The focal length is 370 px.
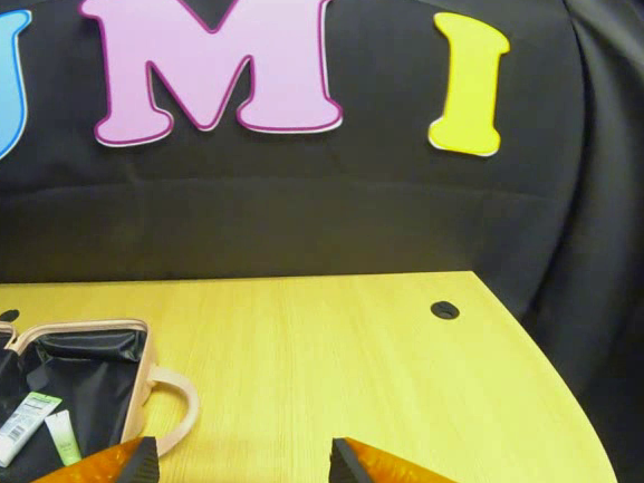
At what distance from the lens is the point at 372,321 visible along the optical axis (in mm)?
603

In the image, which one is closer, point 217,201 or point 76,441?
point 76,441

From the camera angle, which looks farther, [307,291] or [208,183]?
[307,291]

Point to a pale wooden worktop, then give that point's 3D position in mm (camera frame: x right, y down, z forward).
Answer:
[323,380], at (9, 218, 467)

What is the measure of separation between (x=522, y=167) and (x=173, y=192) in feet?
2.223

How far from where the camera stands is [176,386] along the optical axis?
1.234 feet

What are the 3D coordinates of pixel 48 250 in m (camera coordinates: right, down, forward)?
(-0.508, 0.002, 0.533)

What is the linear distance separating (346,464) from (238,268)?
22.39 inches

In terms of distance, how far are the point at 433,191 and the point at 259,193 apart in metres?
0.315

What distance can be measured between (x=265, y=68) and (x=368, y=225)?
351 millimetres

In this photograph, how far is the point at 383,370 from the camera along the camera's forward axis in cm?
49.2

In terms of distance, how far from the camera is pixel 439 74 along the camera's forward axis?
522 millimetres

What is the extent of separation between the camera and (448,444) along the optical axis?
0.368 meters

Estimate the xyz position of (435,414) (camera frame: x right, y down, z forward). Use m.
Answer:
(0.168, 0.250, 0.416)

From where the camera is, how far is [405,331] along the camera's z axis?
583 millimetres

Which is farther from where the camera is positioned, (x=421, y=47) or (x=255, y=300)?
(x=255, y=300)

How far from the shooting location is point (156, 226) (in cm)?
56.3

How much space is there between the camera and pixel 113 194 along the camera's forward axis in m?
0.505
